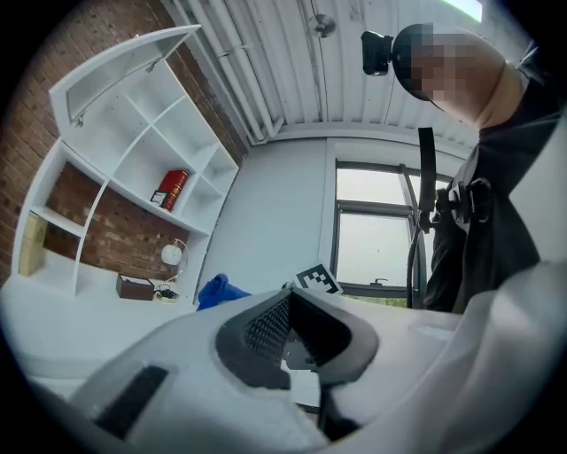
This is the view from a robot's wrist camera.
Depth estimate for point column 281, row 111, please. (in cm) Reply in plain English. Maybe 144 centimetres.
Depth estimate for point column 251, row 141, please. (in cm) Reply in plain English. Maybe 153 centimetres.
Depth estimate for point column 384, row 130, please. (in cm) Reply in plain English. Maybe 123 centimetres.
